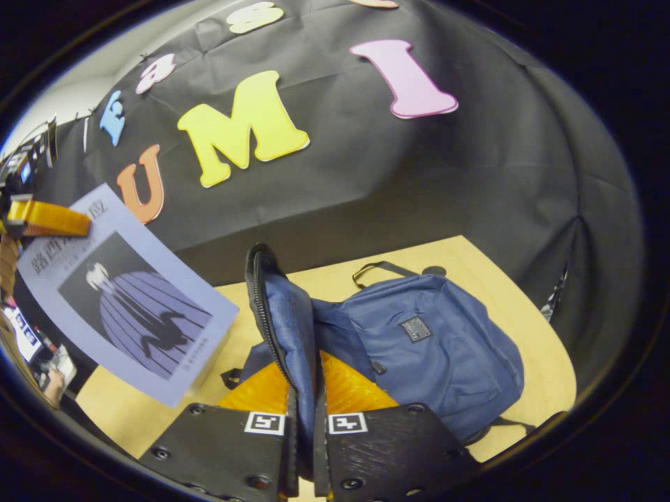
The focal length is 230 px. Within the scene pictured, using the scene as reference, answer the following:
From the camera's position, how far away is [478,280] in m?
0.395

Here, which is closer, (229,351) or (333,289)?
(229,351)

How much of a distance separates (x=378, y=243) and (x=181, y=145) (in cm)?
68.4

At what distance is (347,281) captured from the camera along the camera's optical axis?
20.85 inches

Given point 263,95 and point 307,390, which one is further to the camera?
point 263,95

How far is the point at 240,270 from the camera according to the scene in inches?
25.49

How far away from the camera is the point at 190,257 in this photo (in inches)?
25.57

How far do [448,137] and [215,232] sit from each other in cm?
69.3

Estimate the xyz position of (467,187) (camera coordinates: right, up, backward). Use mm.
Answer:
(331, 177, -459)

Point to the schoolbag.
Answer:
(419,355)

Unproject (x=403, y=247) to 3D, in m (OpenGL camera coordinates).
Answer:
(0.186, 0.012, -0.583)

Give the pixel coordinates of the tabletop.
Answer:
[488, 279]

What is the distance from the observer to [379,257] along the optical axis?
1.939 feet

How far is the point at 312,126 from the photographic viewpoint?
44.7 centimetres

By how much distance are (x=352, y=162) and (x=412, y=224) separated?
22.7 cm

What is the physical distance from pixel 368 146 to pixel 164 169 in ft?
2.117

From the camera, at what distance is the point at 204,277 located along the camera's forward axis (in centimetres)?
68.2

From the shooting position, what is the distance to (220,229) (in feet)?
1.946

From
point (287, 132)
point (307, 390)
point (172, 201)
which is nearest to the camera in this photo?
point (307, 390)
